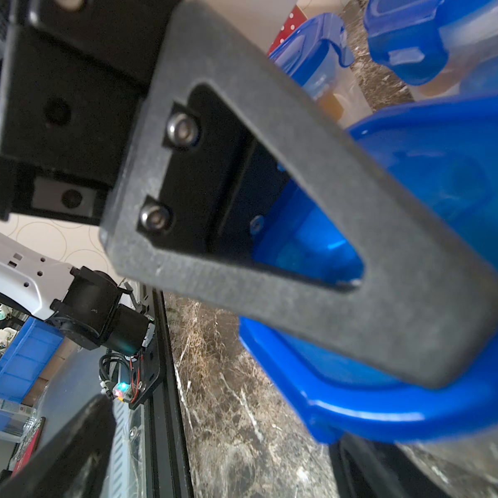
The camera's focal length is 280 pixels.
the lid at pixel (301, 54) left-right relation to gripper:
right
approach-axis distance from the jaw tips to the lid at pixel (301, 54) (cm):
14.7
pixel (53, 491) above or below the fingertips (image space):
below
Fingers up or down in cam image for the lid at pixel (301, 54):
up
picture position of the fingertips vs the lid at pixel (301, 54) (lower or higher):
lower
